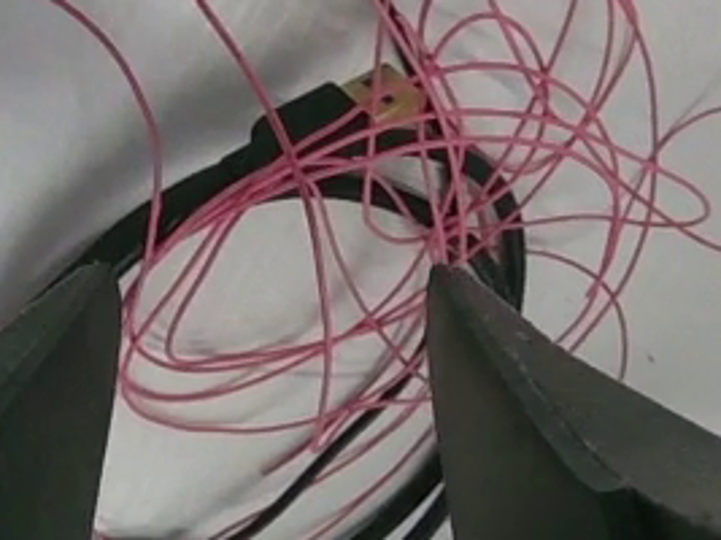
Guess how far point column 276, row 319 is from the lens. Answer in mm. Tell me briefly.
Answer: Roughly 234 millimetres.
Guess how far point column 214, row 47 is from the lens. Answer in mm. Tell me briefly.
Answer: Roughly 190 millimetres.
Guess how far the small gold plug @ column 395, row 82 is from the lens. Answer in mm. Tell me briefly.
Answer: Roughly 203 millimetres.
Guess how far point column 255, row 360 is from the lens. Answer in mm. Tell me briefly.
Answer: Roughly 233 millimetres.
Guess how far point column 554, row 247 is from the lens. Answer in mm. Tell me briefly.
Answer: Roughly 282 millimetres.
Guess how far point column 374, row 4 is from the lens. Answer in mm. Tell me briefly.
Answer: Roughly 187 millimetres.
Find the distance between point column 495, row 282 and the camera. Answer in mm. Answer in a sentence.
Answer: It's about 265 millimetres away.
